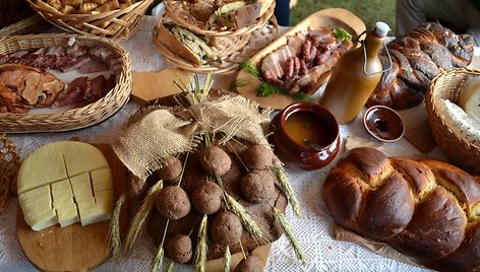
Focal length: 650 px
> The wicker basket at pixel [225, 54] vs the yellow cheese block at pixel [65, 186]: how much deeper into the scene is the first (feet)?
1 foot.
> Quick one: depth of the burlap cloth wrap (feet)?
4 feet.
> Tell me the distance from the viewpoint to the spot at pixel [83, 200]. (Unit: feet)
4 feet.
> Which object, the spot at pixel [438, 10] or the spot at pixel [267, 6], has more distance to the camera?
The spot at pixel [438, 10].
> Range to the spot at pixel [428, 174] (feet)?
4 feet.
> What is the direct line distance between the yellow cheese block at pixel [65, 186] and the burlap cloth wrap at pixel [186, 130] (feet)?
1 foot.
